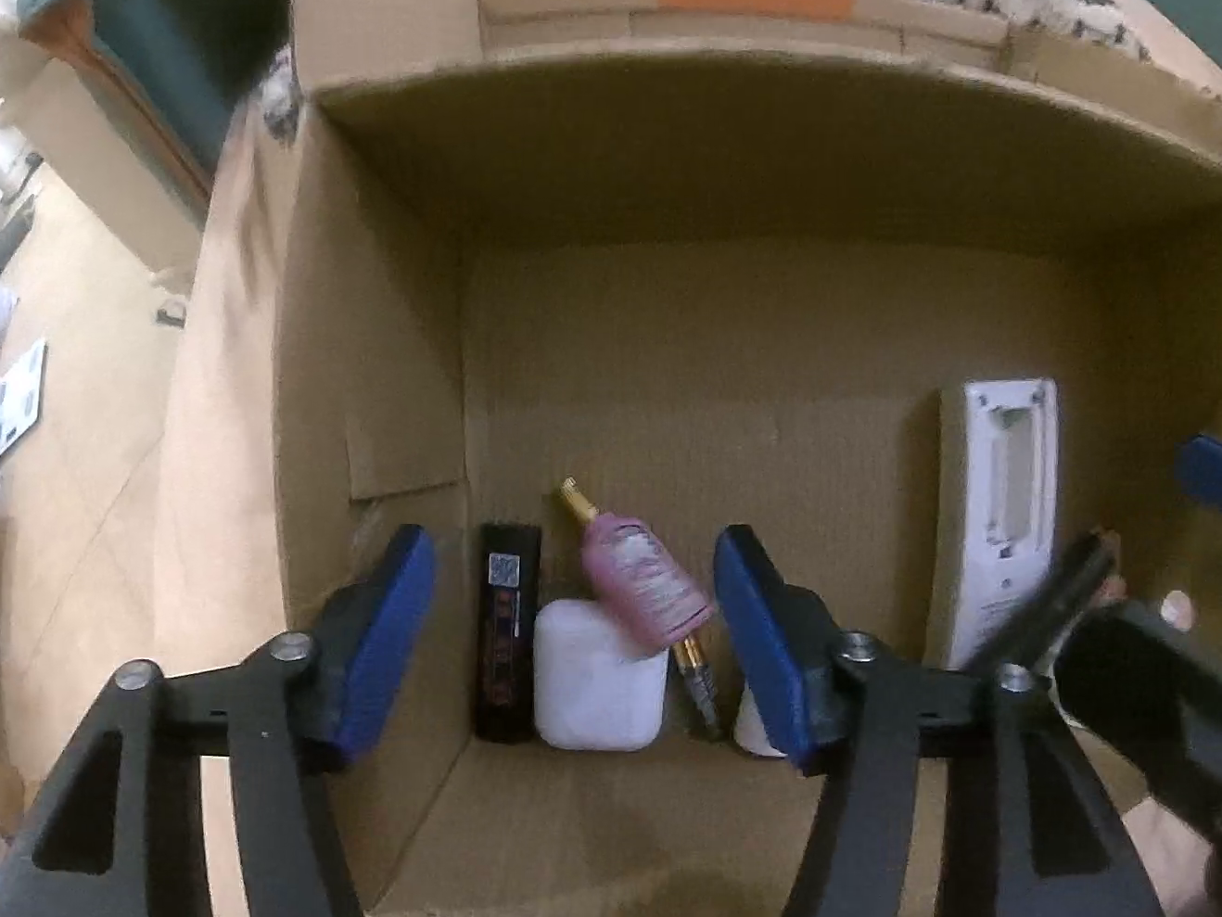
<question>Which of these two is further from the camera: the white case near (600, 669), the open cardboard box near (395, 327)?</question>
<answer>the white case</answer>
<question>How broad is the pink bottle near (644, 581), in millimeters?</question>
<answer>approximately 24 mm</answer>
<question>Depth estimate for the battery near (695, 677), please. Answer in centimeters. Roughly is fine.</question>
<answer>approximately 17 cm</answer>
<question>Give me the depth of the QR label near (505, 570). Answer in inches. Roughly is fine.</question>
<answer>approximately 7 in</answer>
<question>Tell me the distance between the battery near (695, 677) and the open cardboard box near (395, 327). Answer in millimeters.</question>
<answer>approximately 146 mm</answer>
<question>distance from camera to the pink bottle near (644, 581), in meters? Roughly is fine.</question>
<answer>approximately 0.16 m</answer>
